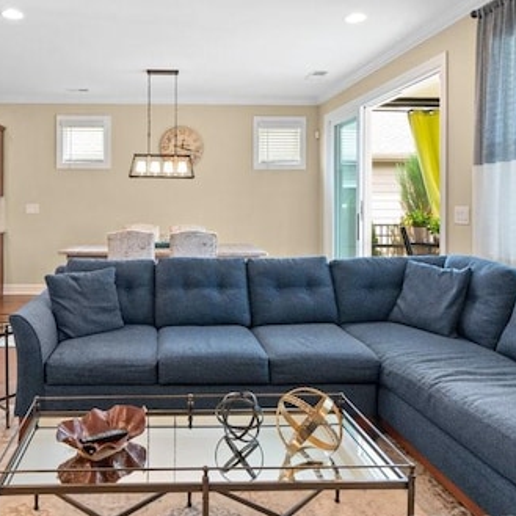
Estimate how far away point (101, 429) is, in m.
1.840
